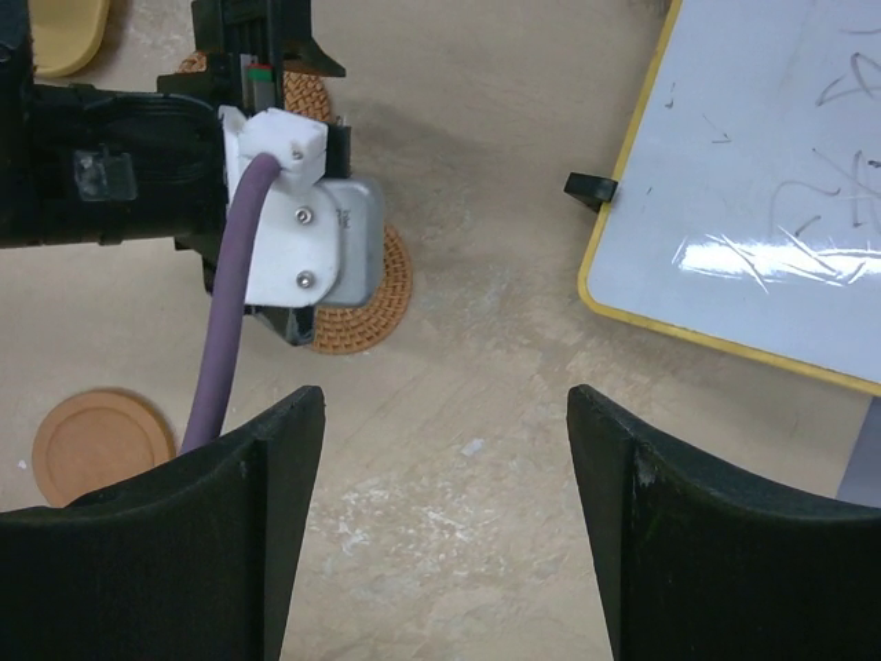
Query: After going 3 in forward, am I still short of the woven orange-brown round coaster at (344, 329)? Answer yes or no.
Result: yes
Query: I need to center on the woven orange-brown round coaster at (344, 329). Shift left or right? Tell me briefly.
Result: Should be left.
